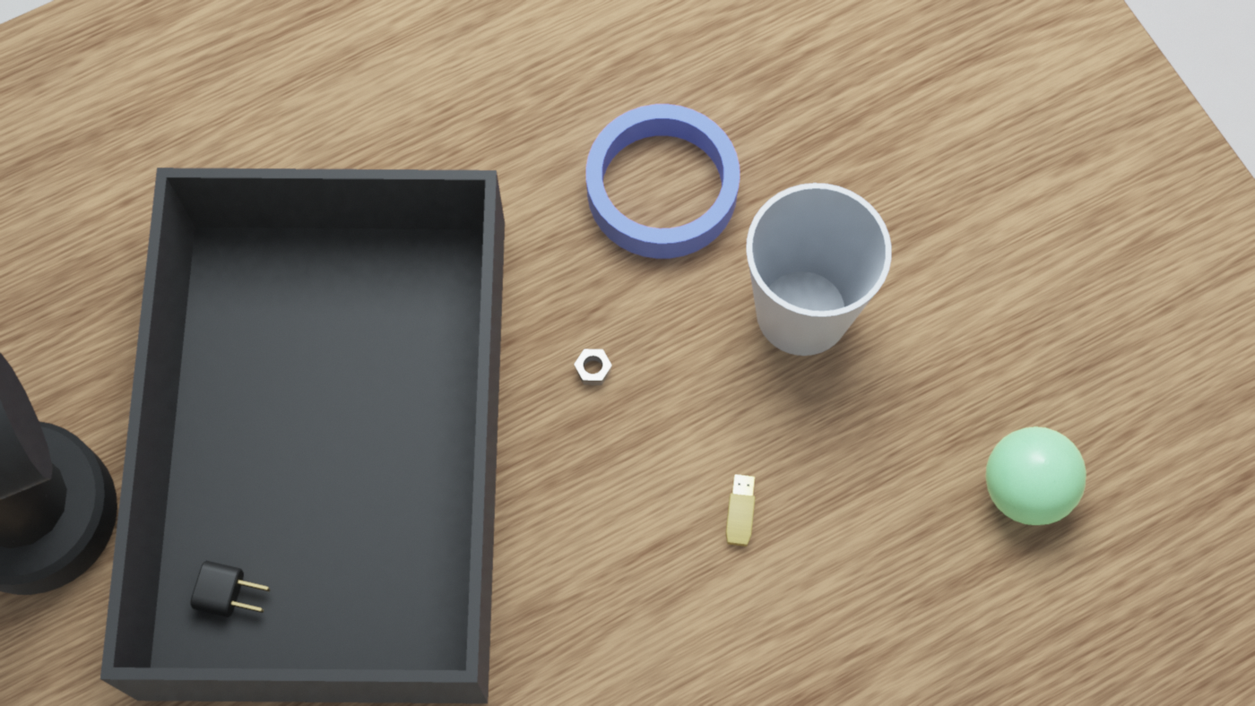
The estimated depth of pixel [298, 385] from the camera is 41.5 in.
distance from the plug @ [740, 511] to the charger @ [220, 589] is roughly 11.9 in
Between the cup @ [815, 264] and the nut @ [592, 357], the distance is 5.8 in.
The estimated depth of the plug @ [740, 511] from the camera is 40.3 in.
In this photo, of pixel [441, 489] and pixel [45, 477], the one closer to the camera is pixel [45, 477].
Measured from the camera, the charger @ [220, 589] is 39.2 in away.
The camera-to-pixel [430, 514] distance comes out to 40.5 in.
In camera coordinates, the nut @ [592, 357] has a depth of 41.6 in.
